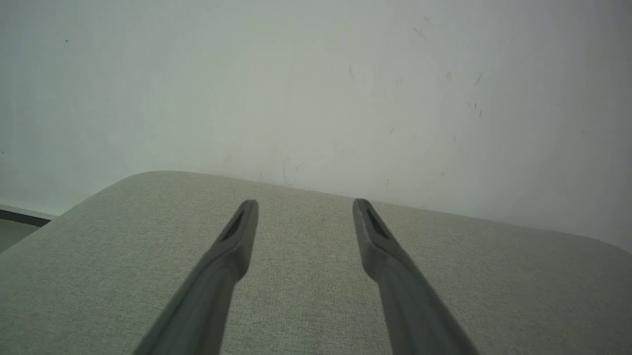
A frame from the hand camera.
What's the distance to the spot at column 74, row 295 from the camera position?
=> 0.218 m
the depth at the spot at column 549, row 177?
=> 0.574 m
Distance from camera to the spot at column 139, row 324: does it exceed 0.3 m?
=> nope
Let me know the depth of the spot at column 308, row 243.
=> 0.317 m
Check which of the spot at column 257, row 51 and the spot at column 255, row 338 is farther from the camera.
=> the spot at column 257, row 51
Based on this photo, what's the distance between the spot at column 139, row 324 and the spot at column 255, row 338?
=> 0.101 m
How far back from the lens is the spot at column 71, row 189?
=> 0.705 m
